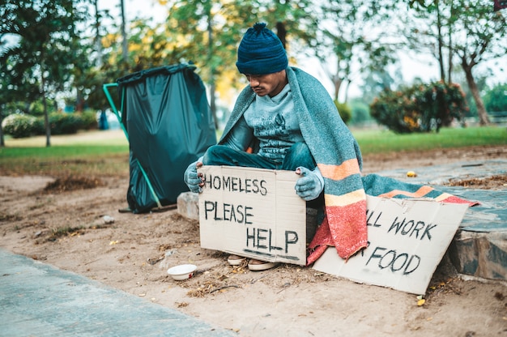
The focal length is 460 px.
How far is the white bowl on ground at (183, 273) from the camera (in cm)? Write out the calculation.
Endpoints: (167, 273), (197, 268)
Real size ≈ 16.1 cm
Apparent size = √((197 − 167)² + (273 − 268)²) = 30 px
Depth = focal length × real size / apparent size = 460 × 16.1 / 30 = 246.9 cm
